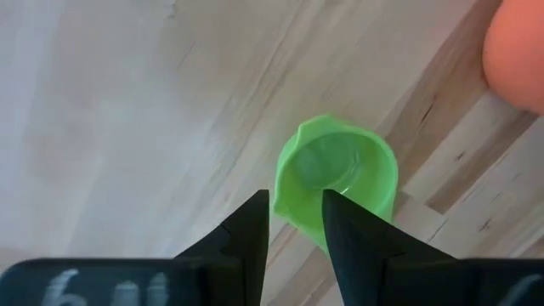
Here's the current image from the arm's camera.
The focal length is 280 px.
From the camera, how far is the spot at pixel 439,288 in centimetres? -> I'd estimate 4.3cm.
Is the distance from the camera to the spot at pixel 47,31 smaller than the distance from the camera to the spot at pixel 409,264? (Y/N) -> N
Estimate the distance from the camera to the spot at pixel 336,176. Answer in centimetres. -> Close to 17.5cm.
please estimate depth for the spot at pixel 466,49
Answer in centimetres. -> It's roughly 15.6cm from the lens.
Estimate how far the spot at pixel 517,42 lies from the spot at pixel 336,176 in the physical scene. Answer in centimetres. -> Somewhere around 11.2cm.
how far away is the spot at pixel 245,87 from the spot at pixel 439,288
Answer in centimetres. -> ~13.4cm
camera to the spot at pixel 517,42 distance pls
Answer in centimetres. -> Roughly 13.1cm from the viewpoint.
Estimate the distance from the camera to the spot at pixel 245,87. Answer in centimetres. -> Approximately 15.5cm.
